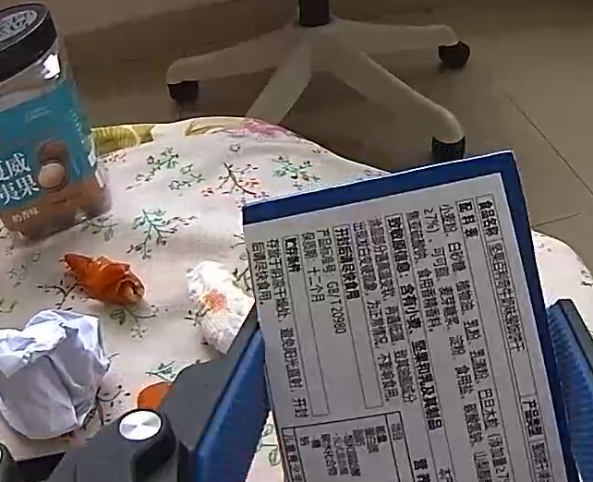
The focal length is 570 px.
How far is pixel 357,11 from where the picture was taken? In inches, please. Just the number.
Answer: 49.8
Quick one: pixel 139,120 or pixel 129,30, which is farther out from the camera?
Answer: pixel 129,30
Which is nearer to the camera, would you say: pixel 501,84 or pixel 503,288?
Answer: pixel 503,288
